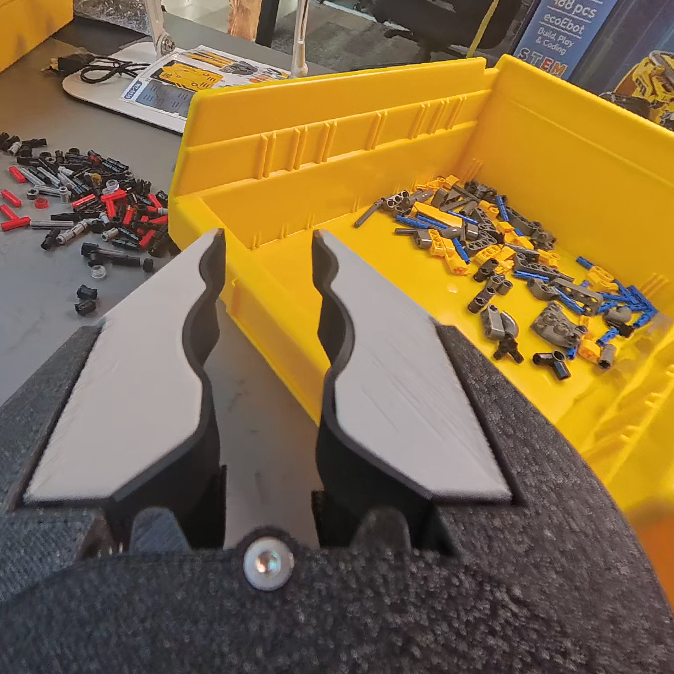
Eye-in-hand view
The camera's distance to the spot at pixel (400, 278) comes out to 29.4 cm.
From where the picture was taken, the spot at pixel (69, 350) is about 8.2 cm away.
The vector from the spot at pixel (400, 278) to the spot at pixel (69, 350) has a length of 23.6 cm.
